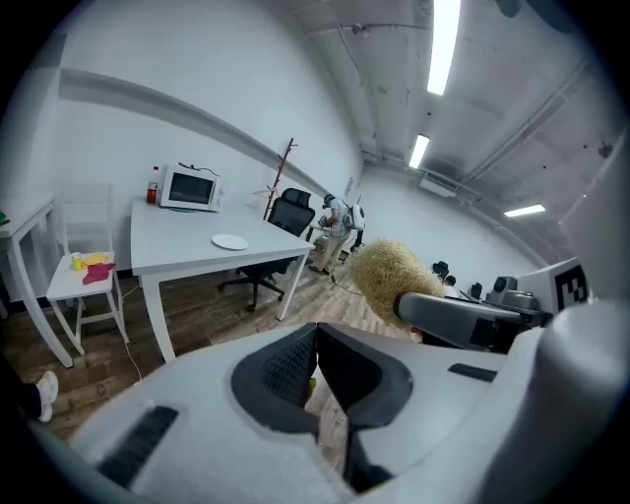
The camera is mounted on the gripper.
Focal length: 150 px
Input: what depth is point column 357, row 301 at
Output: Around 2116 millimeters
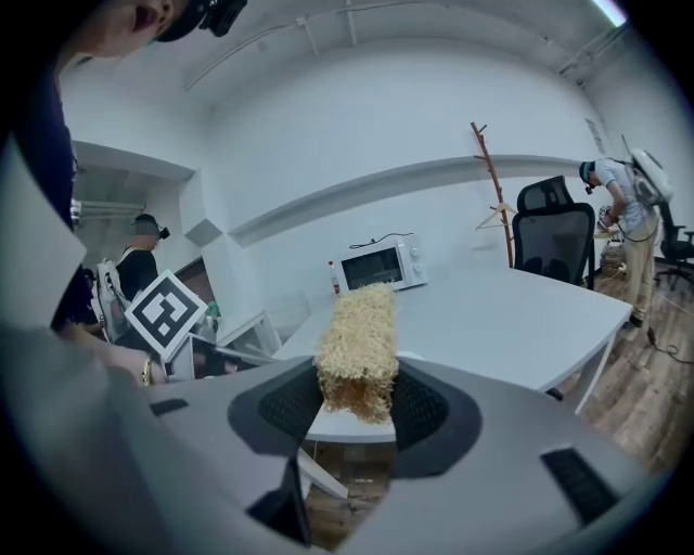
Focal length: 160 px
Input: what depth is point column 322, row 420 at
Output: Around 220 millimeters
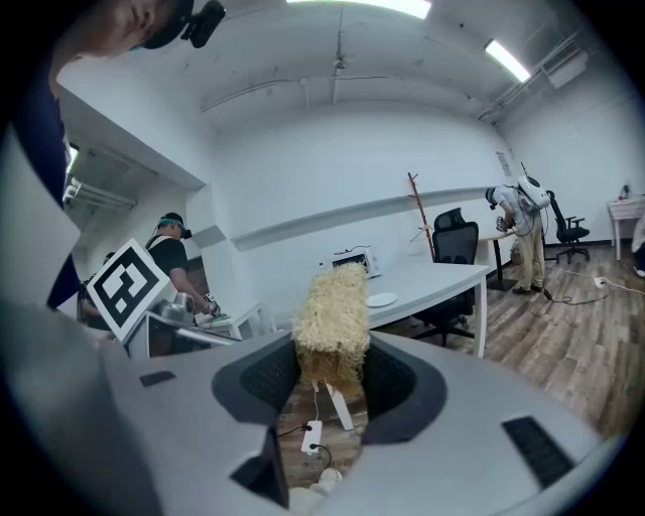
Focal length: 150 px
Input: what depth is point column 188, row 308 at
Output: Around 125 millimeters
